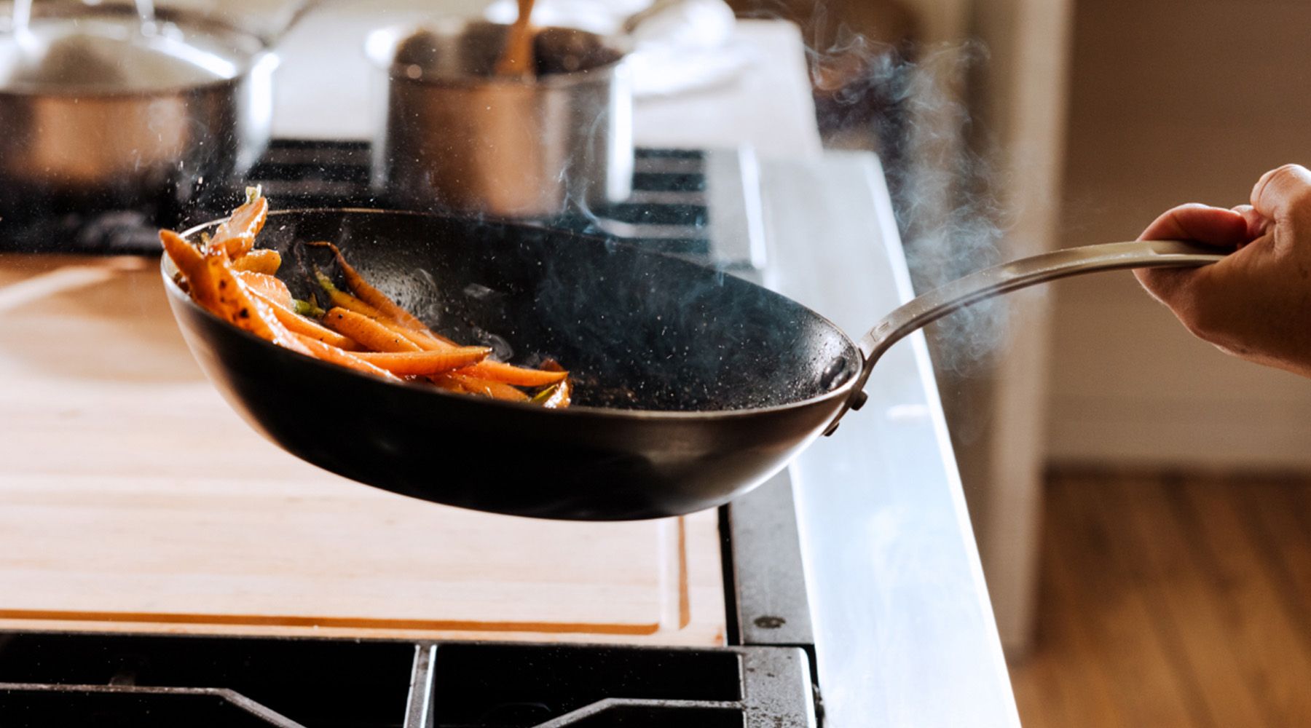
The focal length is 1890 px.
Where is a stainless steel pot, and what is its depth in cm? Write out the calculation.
Location: (500, 121)
Edge pixels: (376, 110), (631, 134)
Apparent size = √((631 − 376)² + (134 − 110)²) = 256 px
Real size ≈ 14.8 cm
Distance from the camera = focal length × real size / apparent size = 1890 × 14.8 / 256 = 109.3 cm
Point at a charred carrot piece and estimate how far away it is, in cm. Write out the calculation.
Location: (382, 318)
Edge pixels: (315, 274), (457, 346)
Apparent size = √((457 − 315)² + (346 − 274)²) = 159 px
Real size ≈ 7.3 cm
Distance from the camera = focal length × real size / apparent size = 1890 × 7.3 / 159 = 86.8 cm
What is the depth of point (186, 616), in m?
0.811
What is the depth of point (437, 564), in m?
0.855
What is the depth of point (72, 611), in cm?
81.0
